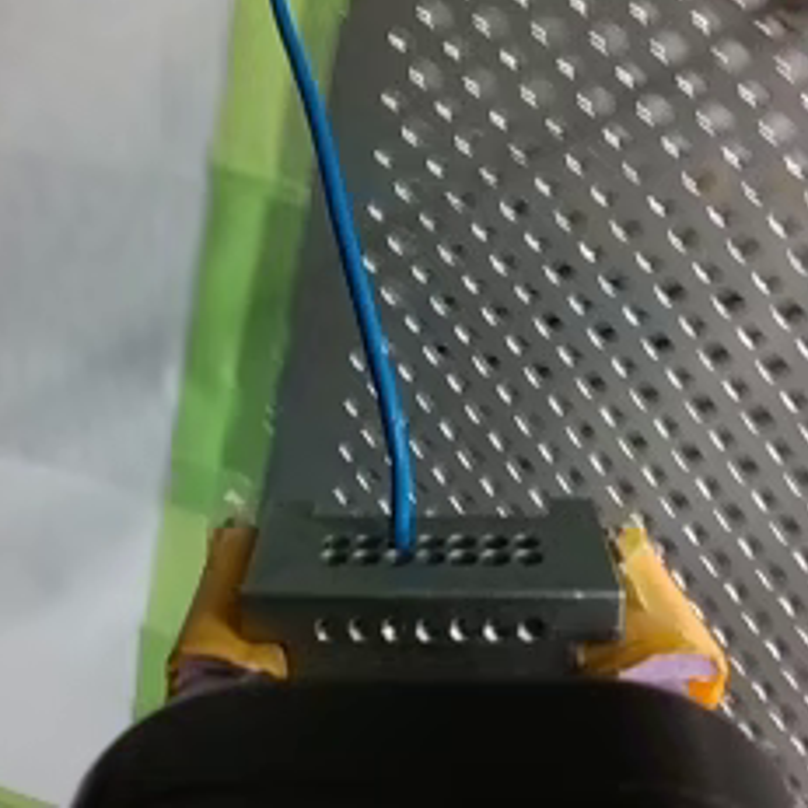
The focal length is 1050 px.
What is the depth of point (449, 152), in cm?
37.5
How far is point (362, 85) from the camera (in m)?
0.375
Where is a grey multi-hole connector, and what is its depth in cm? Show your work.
Position in the image: (484, 606)
Edges: (242, 597), (620, 587)
Apparent span = √((620 − 242)² + (597 − 587)²) = 378 px
True span ≈ 4.1 cm
Distance from the camera = focal length × true span ÷ apparent span = 1050 × 4.1 ÷ 378 = 11.4 cm
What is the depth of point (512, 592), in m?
0.113
